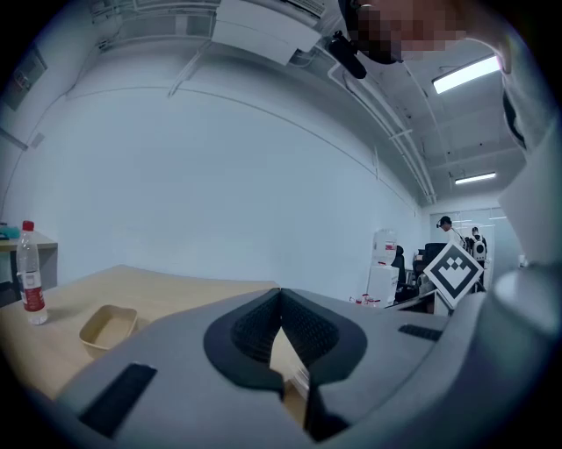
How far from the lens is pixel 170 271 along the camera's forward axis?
646 millimetres

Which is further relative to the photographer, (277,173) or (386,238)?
(386,238)

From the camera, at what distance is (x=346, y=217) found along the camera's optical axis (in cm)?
131.8

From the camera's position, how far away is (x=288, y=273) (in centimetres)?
98.3

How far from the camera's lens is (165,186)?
0.66 meters

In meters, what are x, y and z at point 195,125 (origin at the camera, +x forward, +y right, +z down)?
(0.740, -0.612, -0.718)

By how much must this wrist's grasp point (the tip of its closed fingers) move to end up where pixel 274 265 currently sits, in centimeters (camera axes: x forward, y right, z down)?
(82.7, -4.5, 24.8)

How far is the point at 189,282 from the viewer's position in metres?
0.60

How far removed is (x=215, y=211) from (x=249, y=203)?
0.769ft

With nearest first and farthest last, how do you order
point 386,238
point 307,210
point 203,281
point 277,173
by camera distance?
point 203,281 → point 277,173 → point 307,210 → point 386,238

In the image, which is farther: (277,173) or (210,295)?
(277,173)

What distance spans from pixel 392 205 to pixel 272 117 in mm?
2406

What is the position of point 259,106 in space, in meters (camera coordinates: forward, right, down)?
(0.965, -0.181, -1.068)

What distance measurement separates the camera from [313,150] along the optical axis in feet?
3.88

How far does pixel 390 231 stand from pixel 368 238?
311 millimetres

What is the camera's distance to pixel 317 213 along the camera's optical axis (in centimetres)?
114.1

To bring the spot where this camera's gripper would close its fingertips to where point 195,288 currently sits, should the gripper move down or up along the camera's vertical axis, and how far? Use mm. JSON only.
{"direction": "down", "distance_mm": 265}

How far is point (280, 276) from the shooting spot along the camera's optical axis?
3.120ft

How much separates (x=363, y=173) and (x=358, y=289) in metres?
1.52

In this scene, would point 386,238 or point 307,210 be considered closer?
point 307,210

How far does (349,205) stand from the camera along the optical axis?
135.1cm

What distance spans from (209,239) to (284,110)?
1344mm

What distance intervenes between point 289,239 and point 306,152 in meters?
0.83

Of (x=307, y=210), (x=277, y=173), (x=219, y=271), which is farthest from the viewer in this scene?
(x=307, y=210)

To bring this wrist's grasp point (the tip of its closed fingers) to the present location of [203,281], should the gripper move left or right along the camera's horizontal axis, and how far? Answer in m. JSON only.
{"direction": "left", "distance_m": 0.451}

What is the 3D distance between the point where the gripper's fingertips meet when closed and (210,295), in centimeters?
59.0

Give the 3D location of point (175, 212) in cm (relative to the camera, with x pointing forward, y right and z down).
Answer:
(68.5, -63.3, -6.9)
